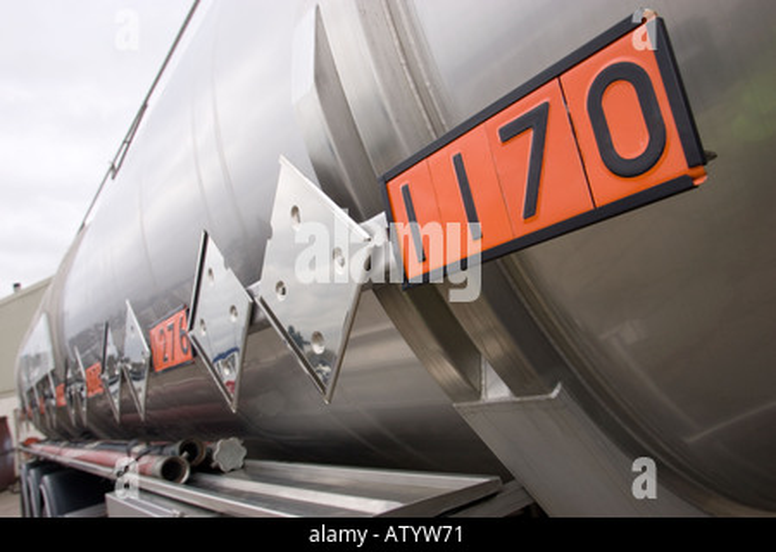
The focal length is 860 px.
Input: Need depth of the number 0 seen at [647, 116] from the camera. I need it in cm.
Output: 73.6 cm
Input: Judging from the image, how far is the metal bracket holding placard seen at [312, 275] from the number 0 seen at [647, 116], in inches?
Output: 22.1 in
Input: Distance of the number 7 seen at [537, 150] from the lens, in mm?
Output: 811 mm
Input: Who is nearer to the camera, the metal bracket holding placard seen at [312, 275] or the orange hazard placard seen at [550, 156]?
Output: the orange hazard placard
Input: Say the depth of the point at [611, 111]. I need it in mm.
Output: 758 mm
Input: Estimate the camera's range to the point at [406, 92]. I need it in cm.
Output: 102.0 cm
